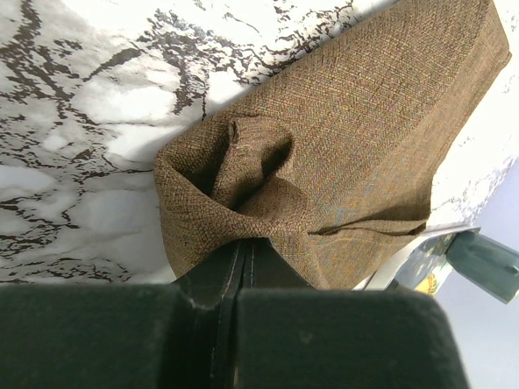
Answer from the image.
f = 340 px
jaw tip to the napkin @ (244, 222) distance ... 37 mm
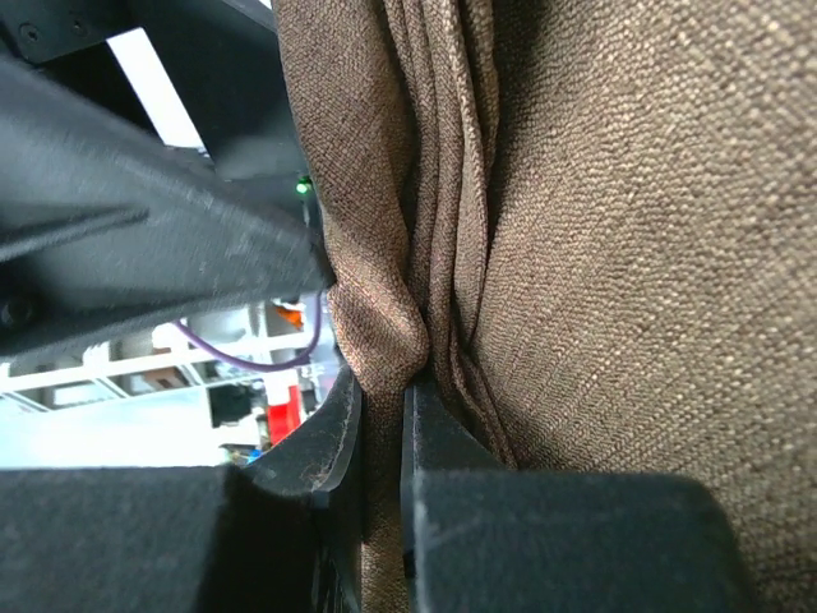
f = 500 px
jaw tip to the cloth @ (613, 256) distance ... 87 mm
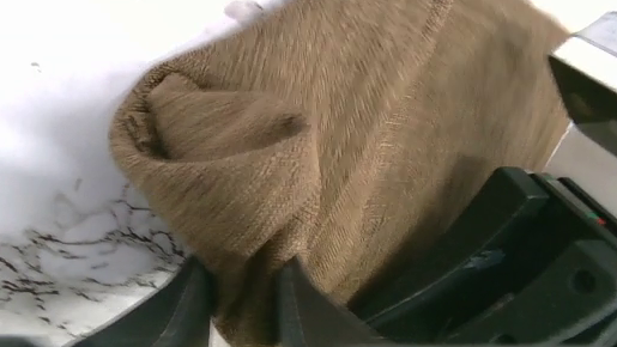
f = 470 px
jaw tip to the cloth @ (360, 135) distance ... 58 mm
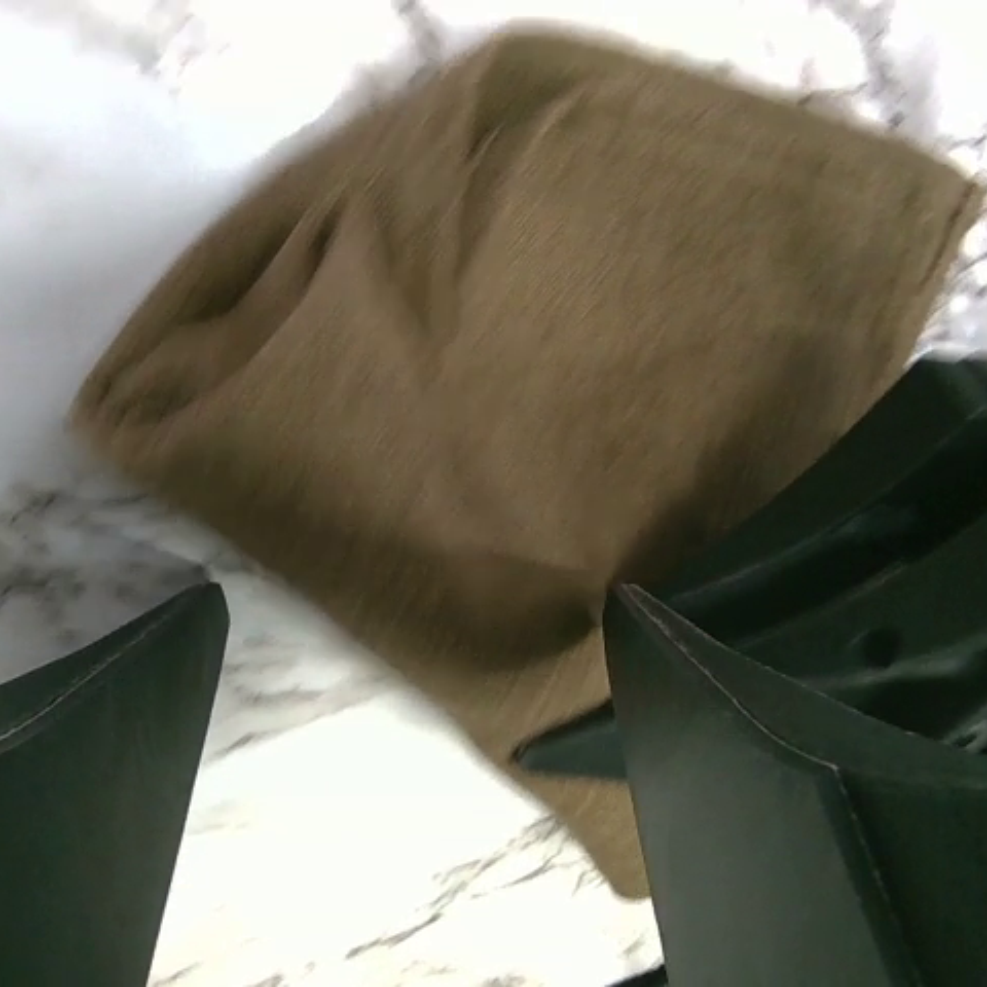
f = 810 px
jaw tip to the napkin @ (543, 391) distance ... 54 mm
